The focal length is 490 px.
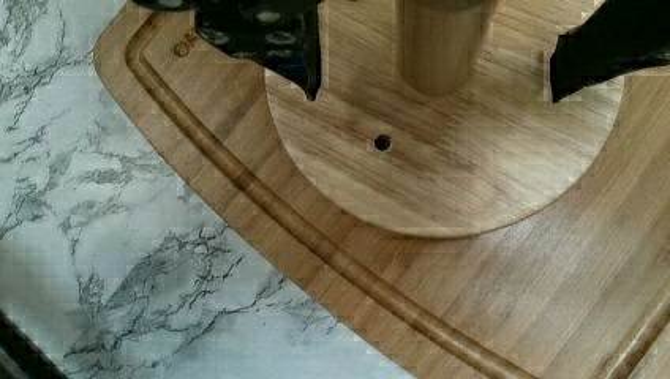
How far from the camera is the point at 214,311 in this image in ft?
0.765

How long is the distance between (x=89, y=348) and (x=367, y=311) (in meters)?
0.141

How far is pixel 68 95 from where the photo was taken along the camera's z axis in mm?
262

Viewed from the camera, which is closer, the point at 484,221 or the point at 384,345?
the point at 484,221

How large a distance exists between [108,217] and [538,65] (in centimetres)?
21.3

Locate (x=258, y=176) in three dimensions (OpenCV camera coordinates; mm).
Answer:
(-38, -4, 223)

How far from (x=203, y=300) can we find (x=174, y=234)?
0.117 feet

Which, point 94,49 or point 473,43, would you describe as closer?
point 473,43

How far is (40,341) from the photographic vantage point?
244mm

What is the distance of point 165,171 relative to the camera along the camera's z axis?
24.8cm

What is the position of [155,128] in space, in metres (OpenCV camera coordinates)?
(-0.089, -0.027, 0.232)

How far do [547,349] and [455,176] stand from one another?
8.1 centimetres

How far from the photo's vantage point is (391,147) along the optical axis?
0.192 m

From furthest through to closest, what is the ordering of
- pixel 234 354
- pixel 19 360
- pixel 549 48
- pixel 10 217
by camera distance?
pixel 10 217 → pixel 234 354 → pixel 549 48 → pixel 19 360

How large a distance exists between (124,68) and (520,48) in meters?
0.183

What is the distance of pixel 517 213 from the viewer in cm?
18.3

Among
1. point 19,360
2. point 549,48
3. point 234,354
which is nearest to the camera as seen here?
point 19,360

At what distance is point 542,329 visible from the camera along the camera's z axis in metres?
0.199

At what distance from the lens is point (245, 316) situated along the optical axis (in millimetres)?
231

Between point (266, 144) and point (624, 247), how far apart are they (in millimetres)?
159

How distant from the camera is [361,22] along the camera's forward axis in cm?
20.0

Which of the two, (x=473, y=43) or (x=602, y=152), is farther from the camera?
(x=602, y=152)

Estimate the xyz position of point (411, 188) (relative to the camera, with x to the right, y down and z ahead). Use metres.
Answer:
(0.027, 0.002, 0.189)
